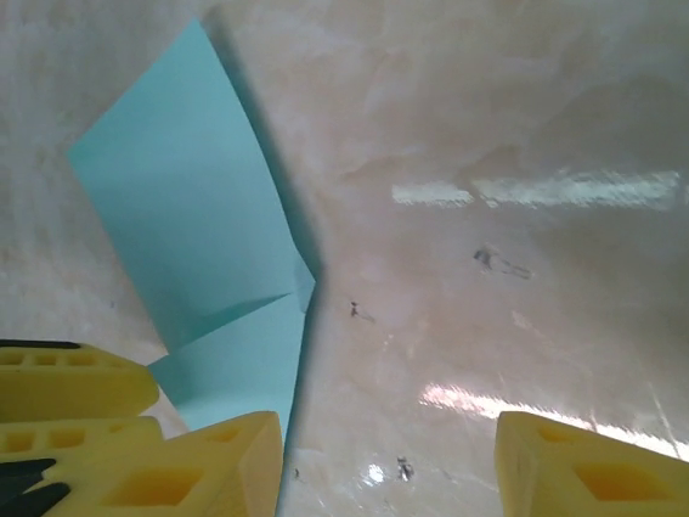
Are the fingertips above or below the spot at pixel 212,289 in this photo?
In the photo, the fingertips are below the spot at pixel 212,289.
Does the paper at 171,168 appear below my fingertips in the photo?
No.
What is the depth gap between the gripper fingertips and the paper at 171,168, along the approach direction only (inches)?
That'd be 5.1 in.
